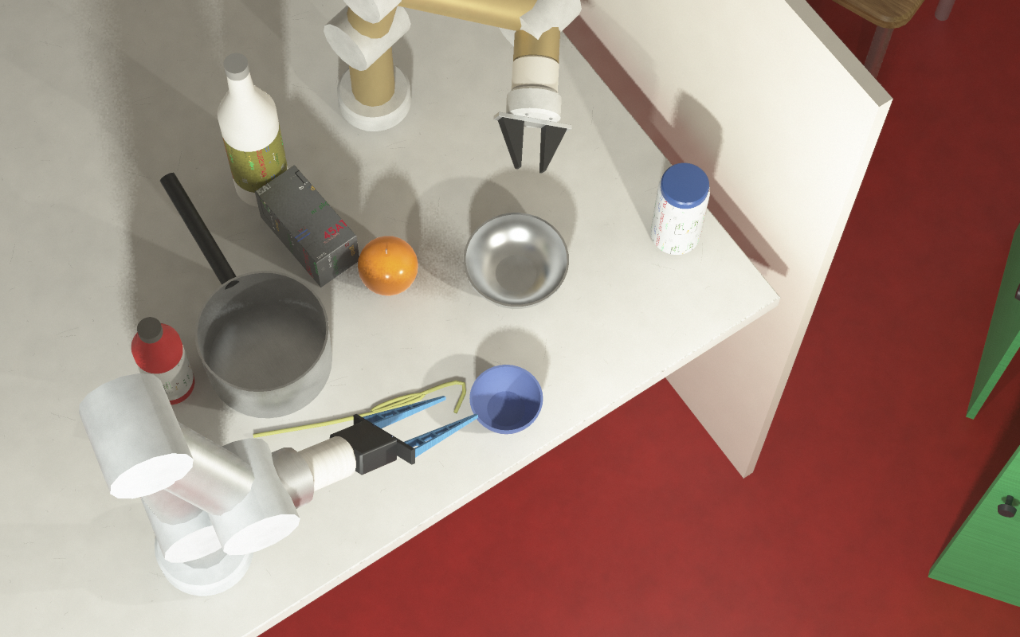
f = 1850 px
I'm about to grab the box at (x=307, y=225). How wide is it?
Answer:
0.08 meters
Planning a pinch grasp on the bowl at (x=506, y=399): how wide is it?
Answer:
0.10 meters
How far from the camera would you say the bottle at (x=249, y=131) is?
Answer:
2.36 meters
